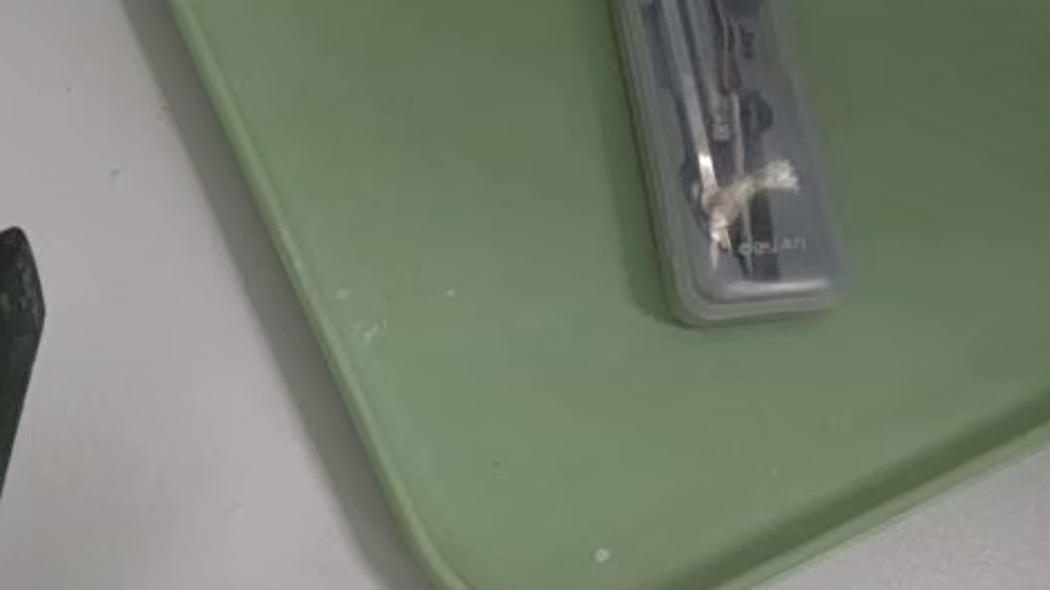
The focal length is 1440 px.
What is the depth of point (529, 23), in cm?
29.2
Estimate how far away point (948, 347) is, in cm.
29.3
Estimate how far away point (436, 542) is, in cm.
26.0
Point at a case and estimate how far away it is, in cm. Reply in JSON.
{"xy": [707, 34], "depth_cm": 28.7}
